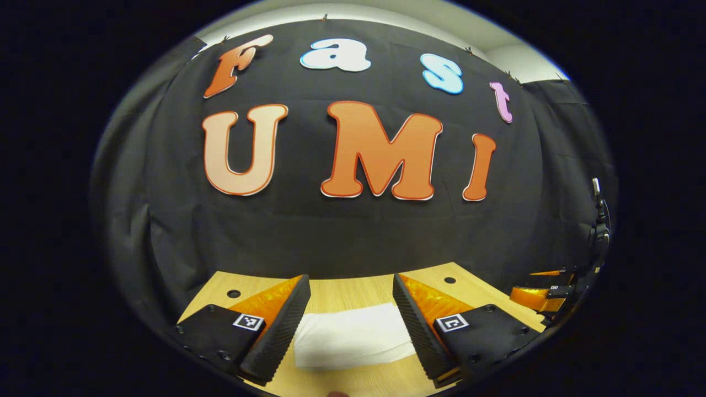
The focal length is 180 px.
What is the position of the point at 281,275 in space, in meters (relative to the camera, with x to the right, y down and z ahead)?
(-0.253, 0.294, 0.533)

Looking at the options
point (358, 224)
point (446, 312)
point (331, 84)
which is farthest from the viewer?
point (358, 224)

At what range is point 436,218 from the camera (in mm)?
546

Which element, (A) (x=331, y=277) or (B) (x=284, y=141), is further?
(A) (x=331, y=277)

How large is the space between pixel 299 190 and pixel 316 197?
0.053m

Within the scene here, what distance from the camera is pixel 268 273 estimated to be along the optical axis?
0.525m

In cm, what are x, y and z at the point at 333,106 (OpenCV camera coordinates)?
(-4.8, -27.2, 38.1)

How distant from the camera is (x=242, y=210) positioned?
0.452 meters

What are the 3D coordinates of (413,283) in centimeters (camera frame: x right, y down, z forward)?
(5.0, 7.6, 12.4)

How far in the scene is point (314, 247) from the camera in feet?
1.707

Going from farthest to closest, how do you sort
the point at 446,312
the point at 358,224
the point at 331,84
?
the point at 358,224 > the point at 331,84 > the point at 446,312

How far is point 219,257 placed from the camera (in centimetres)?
47.9

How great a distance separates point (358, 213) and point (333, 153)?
203mm

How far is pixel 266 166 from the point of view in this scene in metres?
0.411

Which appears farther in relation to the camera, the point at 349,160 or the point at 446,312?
the point at 349,160

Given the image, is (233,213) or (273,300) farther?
(233,213)

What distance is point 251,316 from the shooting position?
0.231ft

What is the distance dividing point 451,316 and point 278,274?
0.599m

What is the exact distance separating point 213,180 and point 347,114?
0.431m

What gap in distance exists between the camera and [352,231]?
52.4cm

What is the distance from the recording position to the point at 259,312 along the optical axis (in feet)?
0.267

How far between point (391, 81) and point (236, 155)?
1.589 ft

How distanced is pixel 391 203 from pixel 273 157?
359mm
